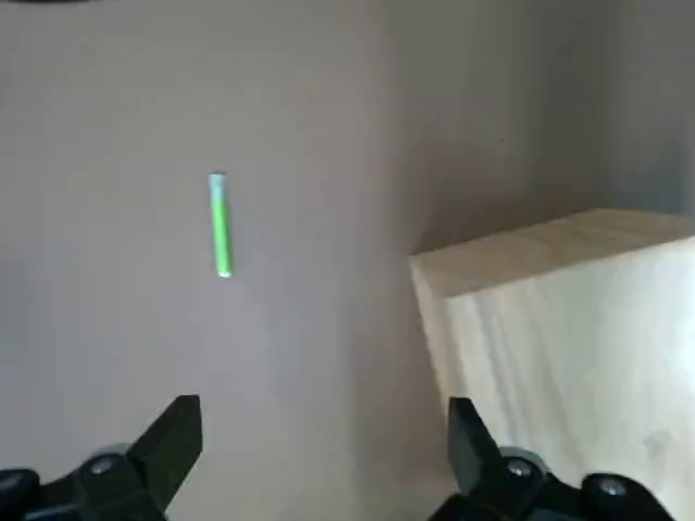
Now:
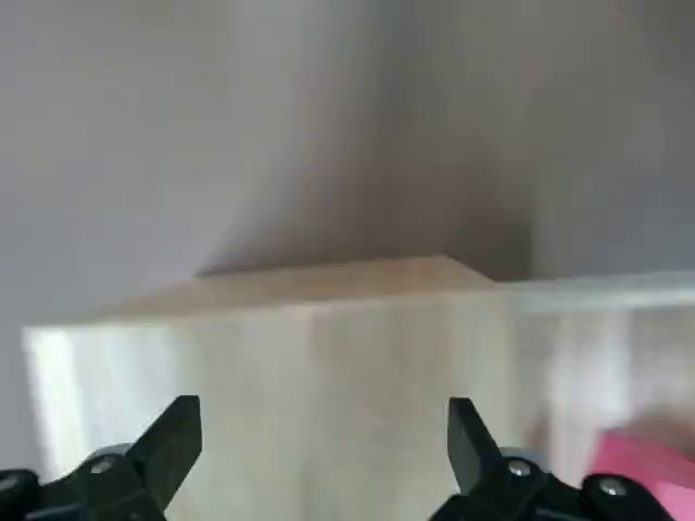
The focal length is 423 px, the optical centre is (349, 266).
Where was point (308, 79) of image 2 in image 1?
[481, 88]
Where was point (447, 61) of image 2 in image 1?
[585, 61]
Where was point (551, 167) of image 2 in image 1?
[665, 133]
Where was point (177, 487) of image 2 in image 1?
on the gripper
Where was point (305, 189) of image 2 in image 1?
[484, 173]
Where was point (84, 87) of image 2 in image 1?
[300, 114]
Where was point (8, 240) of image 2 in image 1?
[249, 244]
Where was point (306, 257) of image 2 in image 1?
[489, 224]
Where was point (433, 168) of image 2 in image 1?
[579, 145]
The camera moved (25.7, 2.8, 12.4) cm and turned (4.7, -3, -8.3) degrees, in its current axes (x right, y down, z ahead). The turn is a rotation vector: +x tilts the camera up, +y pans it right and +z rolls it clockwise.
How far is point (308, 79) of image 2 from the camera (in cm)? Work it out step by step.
Match in image 1: (481, 88)
Lens distortion: small
Without the rotation = (481, 88) rotated by (-4.7, 3, 8.3) degrees = (523, 147)
Disparity in x = 523 − 308 = 215 px
Pixels from centre = 523 − 349 = 174 px
Depth = (focal length × move right − pixels from centre × move ahead) ÷ disparity = (423 × 25.7 − 174 × 12.4) ÷ 215 = (10871.1 − 2157.6) ÷ 215 = 8713.5 ÷ 215 = 40.5 cm
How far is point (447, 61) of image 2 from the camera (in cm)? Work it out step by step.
Match in image 1: (585, 61)
Lens distortion: small
Without the rotation = (585, 61) rotated by (-4.7, 3, 8.3) degrees = (632, 134)
Disparity in x = 632 − 447 = 185 px
Pixels from centre = 632 − 349 = 283 px
Depth = (focal length × move right − pixels from centre × move ahead) ÷ disparity = (423 × 25.7 − 283 × 12.4) ÷ 185 = (10871.1 − 3509.2) ÷ 185 = 7361.9 ÷ 185 = 39.8 cm
